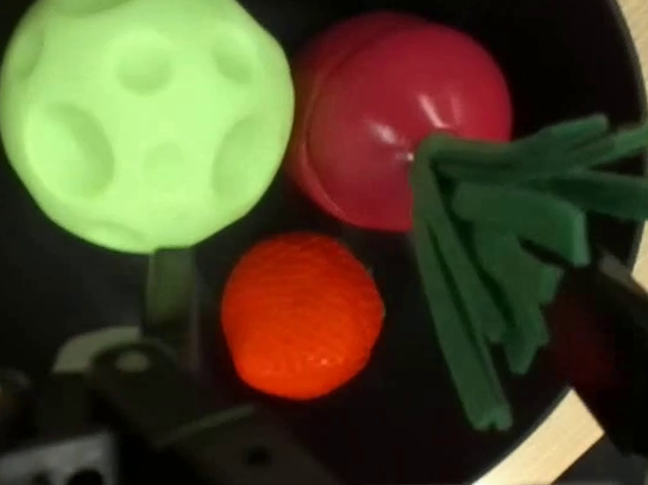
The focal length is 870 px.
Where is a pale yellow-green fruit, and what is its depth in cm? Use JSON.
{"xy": [148, 106], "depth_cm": 17.0}
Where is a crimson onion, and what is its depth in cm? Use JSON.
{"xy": [403, 112], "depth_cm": 18.7}
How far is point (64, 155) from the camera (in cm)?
17.7
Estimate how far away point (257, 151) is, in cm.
18.7
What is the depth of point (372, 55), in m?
0.188
